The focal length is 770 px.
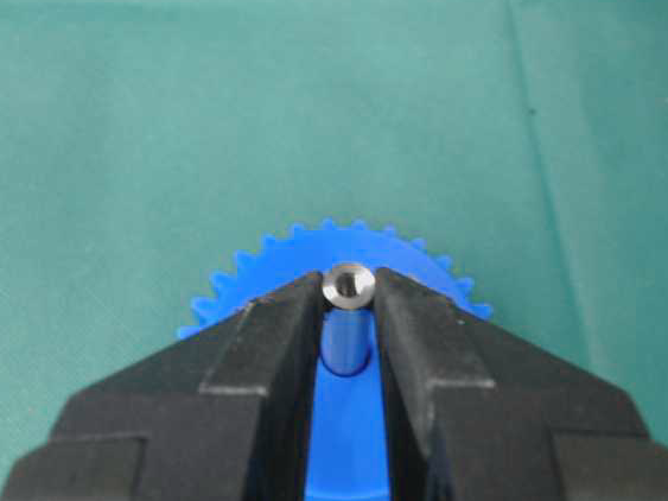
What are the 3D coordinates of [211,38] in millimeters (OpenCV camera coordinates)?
(-41, -71, 260)

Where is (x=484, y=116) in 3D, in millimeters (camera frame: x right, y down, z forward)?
(50, -44, 254)

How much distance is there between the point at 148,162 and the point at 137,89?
1.08 inches

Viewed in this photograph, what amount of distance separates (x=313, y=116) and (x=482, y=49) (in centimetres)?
6.5

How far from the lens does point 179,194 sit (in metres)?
0.237

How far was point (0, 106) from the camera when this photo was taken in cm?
24.8

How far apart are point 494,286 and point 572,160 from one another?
0.173ft

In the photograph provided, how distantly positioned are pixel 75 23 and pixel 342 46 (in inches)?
3.54

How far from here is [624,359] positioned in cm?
22.4

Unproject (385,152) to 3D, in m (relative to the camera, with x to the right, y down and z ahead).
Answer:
(0.016, -0.031, 0.246)

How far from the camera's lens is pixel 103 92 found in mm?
251

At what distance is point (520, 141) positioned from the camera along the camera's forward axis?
0.251 m

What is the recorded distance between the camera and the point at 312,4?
26.8 centimetres

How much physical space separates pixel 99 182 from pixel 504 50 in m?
0.142

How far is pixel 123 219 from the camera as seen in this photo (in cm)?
23.3

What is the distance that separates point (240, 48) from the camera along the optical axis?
25.9 cm

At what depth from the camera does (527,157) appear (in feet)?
0.818

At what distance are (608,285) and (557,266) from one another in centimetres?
1.6
